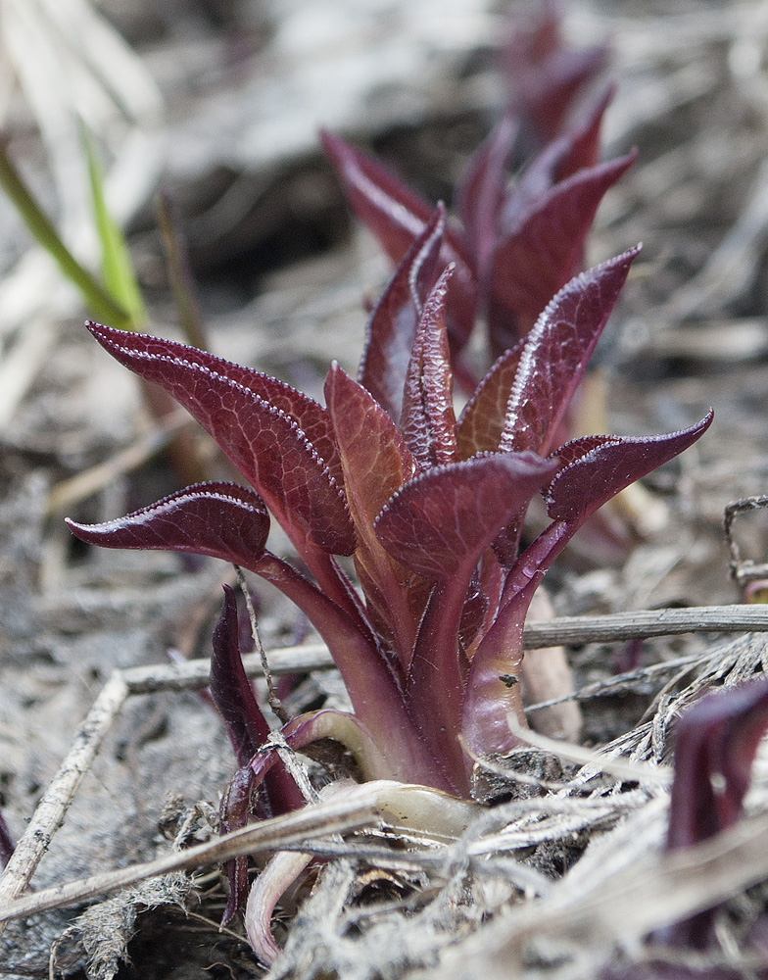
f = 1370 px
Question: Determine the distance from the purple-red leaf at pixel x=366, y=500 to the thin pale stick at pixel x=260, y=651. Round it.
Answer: Best guess: 2 cm.

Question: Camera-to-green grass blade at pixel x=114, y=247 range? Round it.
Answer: It's about 25 cm away.

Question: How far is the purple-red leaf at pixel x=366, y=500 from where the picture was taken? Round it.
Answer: Its depth is about 16 cm.

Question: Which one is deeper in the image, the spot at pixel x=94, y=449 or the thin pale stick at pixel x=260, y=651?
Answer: That would be the spot at pixel x=94, y=449.

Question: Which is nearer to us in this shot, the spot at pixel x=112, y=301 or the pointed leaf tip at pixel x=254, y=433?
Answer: It's the pointed leaf tip at pixel x=254, y=433.

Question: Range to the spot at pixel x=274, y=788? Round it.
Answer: Around 16 cm.

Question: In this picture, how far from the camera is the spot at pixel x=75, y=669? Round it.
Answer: I'd say 23 cm.

